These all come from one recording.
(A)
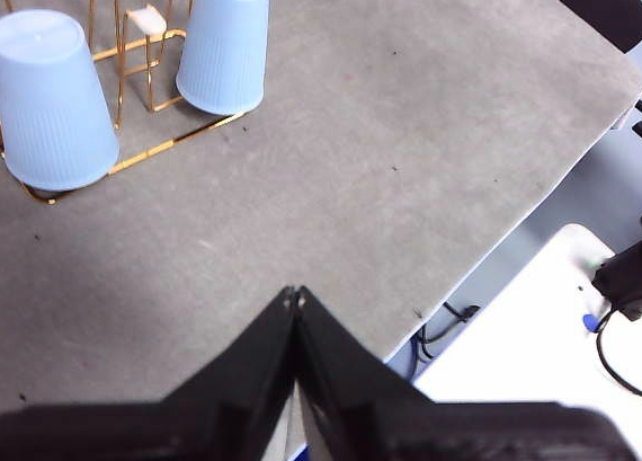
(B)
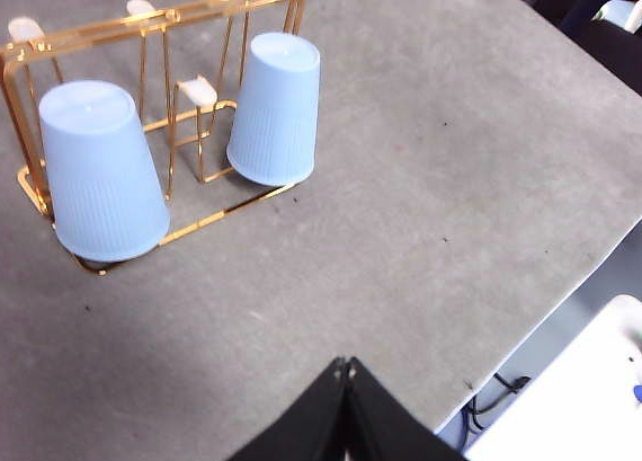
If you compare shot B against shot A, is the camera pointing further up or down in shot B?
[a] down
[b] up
[b] up
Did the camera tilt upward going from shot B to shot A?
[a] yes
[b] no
[b] no
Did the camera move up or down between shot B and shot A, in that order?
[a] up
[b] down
[b] down
